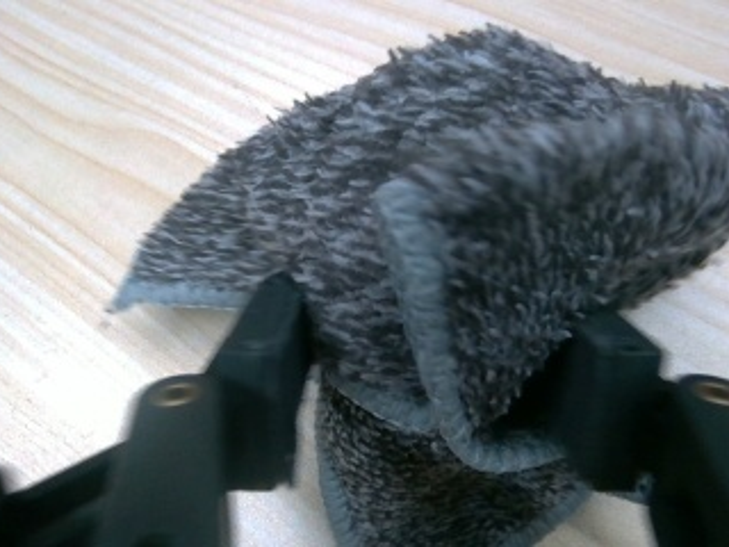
**From where the camera stands, is the point at (x=39, y=331) or the cloth located at (x=486, y=183) closer?**
the cloth located at (x=486, y=183)

**is the point at (x=320, y=441) closer than 5 in to the camera
Write 1 for yes and 0 for no.**
1

**Where along the depth axis is the point at (x=313, y=188), counting from the camera (inches)?**
around 3.7 in

**Could you check if the point at (x=595, y=311) is closer to the camera than 2 in? Write 1 for yes and 0 for no.**
0

**What is the depth value of the point at (x=415, y=363) (inches)?**
around 3.4 in

**Ranking the point at (x=436, y=224) and the point at (x=46, y=110) by distance from the camera, which comes out farther?**
the point at (x=46, y=110)

**How far is the cloth located at (x=486, y=183) to the point at (x=415, y=363) (inches)?**
around 1.3 in

